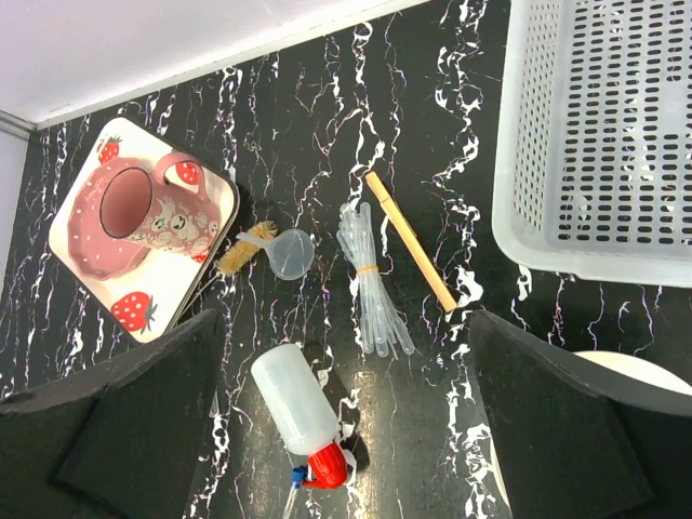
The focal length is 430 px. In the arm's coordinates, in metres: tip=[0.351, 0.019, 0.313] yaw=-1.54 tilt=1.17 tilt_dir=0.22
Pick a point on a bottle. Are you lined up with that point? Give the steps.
Bottle: pixel (301, 411)
Spot straight below the gripper: (475, 353)
Offset right in the image ≈ -0.165 m
Offset up in the image ≈ -0.054 m
Image right, in the arm's axes = (cos(yaw), sin(yaw)) = (cos(-1.54), sin(-1.54)) = (0.031, -1.000)
Image up, in the arm's axes = (-sin(yaw), cos(yaw)) = (1.000, 0.031)
Move = offset right × image right + offset up × image up = -0.165 × (0.031, -1.000) + (-0.054) × (1.000, 0.031) = (-0.059, 0.163) m
Goal = tip + move = (0.351, 0.019) + (-0.059, 0.163) = (0.292, 0.182) m
Distance to move = √((-0.059)² + 0.163²) = 0.173 m
Lined up (within 0.02 m)? 0.173 ≥ 0.02, so no
